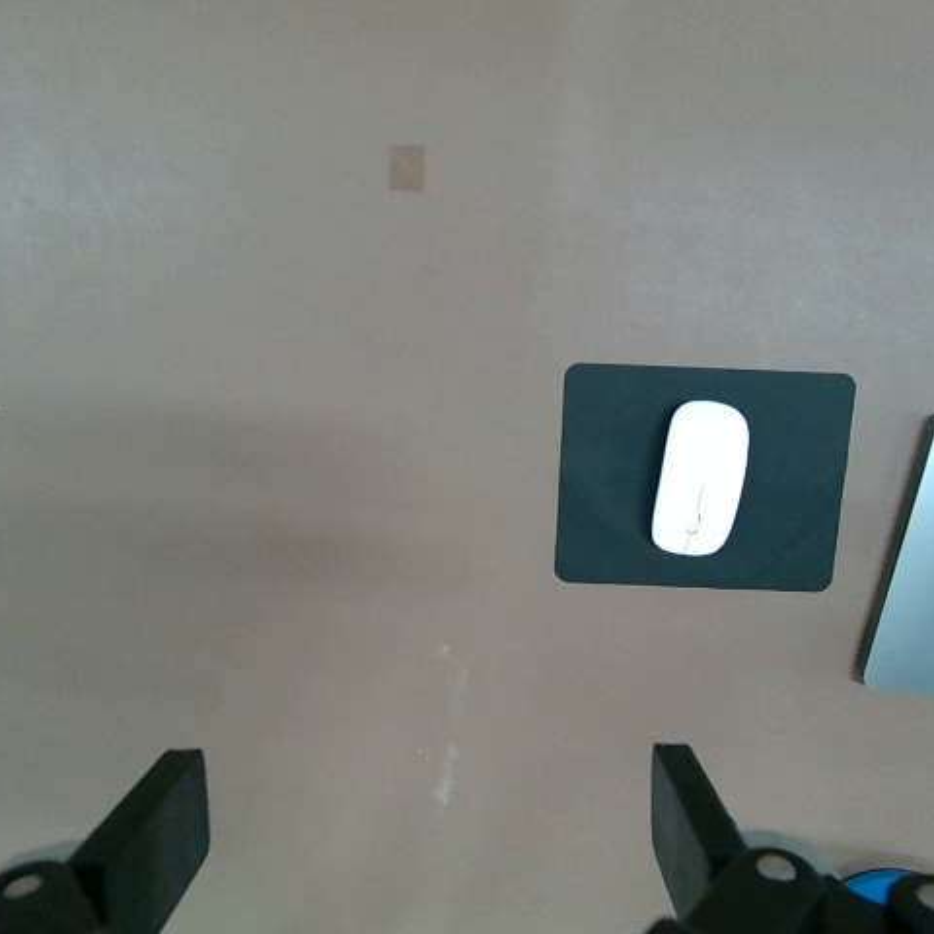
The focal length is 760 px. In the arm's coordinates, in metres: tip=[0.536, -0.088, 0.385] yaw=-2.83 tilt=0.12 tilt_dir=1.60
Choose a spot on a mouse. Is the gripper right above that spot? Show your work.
Mouse: pixel (705, 438)
Going straight down, the gripper lands at: (484, 451)
Gap right in the image ≈ 0.158 m
Gap up in the image ≈ 0.009 m
Image right, in the arm's axes = (cos(yaw), sin(yaw)) = (cos(-2.83), sin(-2.83)) = (-0.952, -0.307)
Image up, in the arm's axes = (-sin(yaw), cos(yaw)) = (0.307, -0.952)
Move = gap right · image right + gap up · image up = 0.158 · (-0.952, -0.307) + 0.009 · (0.307, -0.952) = (-0.148, -0.057) m
Goal = tip + move = (0.536, -0.088) + (-0.148, -0.057) = (0.388, -0.145) m
Distance to move = √((-0.148)² + (-0.057)²) = 0.159 m
Lined up (within 0.02 m)? 0.159 ≥ 0.02, so no
